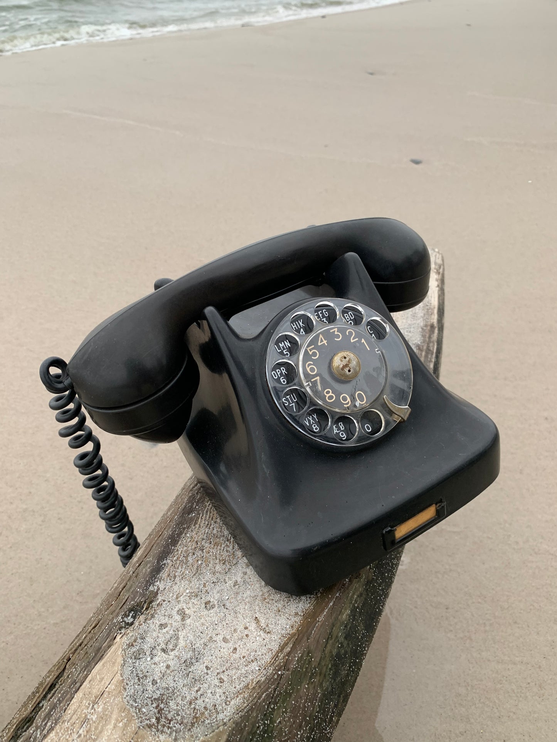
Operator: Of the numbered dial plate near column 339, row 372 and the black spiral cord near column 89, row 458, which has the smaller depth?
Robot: numbered dial plate
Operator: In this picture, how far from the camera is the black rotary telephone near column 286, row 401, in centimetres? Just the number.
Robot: 42.6
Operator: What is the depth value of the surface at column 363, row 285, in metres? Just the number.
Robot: 0.481
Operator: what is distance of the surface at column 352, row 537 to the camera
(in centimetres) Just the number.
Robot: 39.5
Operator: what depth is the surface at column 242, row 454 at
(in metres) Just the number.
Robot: 0.424
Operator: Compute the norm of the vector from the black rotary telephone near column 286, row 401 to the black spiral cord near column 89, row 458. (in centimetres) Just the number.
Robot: 13.8
